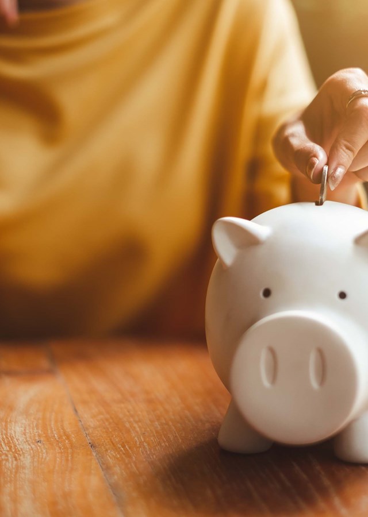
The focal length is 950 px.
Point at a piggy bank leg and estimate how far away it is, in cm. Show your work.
Position in the image: (240, 434)
Edges: (223, 419), (263, 451)
Size in the image = sqrt((263 - 223)^2 + (451 - 419)^2) = 51 px
Actual size: about 2.3 cm
Depth = focal length * actual size / size in the image = 950 * 2.3 / 51 = 42.8 cm
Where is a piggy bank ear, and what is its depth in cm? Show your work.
Position in the image: (236, 237)
Edges: (213, 246), (266, 226)
Size in the image = sqrt((266 - 213)^2 + (246 - 226)^2) = 57 px
Actual size: about 2.5 cm
Depth = focal length * actual size / size in the image = 950 * 2.5 / 57 = 41.7 cm
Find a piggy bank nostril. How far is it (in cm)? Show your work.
Position in the image: (317, 368)
Edges: (317, 348), (317, 389)
Size in the image = 389 - 348 = 41 px
Actual size: about 1.6 cm
Depth = focal length * actual size / size in the image = 950 * 1.6 / 41 = 37.1 cm
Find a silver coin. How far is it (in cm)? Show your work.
Position in the image: (323, 186)
Edges: (320, 205), (326, 165)
Size in the image = sqrt((326 - 320)^2 + (205 - 165)^2) = 40 px
Actual size: about 1.8 cm
Depth = focal length * actual size / size in the image = 950 * 1.8 / 40 = 42.8 cm
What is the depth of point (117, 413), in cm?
48.3
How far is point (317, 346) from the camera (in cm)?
38.0
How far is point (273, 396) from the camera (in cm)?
38.5
